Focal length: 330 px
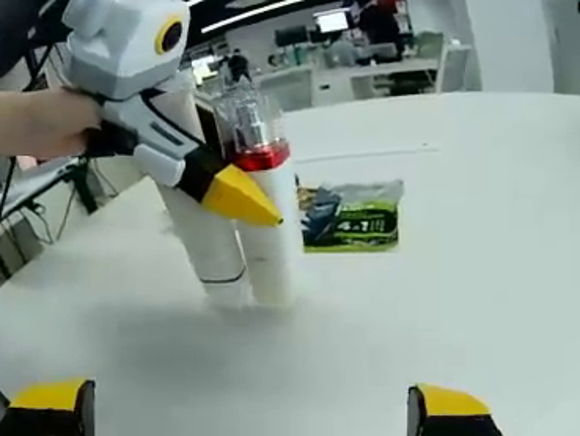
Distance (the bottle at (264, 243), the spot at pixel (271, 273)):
27 mm.
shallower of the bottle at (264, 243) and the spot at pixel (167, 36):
The spot at pixel (167, 36).
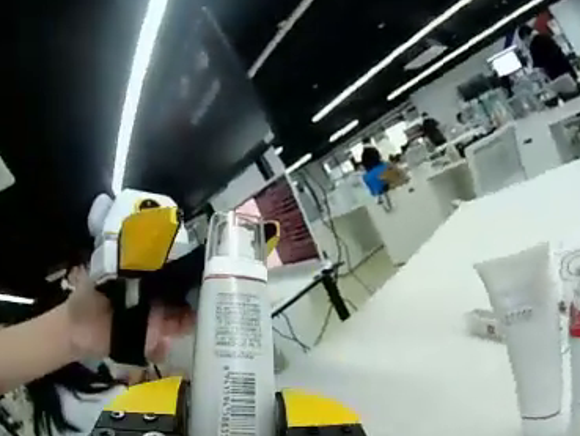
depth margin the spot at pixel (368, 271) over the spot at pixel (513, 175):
1965 mm.
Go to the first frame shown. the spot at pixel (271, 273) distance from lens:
243 mm.
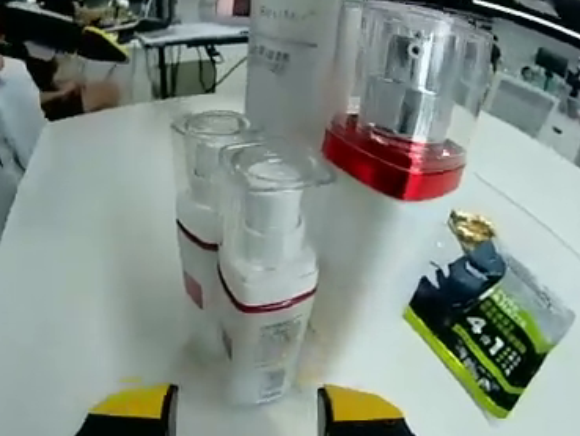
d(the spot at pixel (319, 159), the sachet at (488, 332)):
190 mm.
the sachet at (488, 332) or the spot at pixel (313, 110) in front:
The spot at pixel (313, 110).
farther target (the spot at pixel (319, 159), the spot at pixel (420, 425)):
The spot at pixel (420, 425).
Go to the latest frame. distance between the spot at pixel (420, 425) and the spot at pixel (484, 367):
65 mm.
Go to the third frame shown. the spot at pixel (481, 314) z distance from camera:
207 mm.
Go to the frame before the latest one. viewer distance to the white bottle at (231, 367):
99 mm.
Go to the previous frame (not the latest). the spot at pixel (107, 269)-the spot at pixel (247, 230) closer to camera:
The spot at pixel (247, 230).
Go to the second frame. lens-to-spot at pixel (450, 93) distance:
5231 mm.
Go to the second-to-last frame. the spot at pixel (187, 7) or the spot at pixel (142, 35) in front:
The spot at pixel (142, 35).
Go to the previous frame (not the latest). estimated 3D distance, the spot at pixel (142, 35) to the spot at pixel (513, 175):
2545 mm.
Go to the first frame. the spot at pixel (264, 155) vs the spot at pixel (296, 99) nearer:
The spot at pixel (264, 155).
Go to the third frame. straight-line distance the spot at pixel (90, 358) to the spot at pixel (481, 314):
259 mm.
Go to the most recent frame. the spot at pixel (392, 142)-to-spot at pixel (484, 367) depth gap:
87 mm.
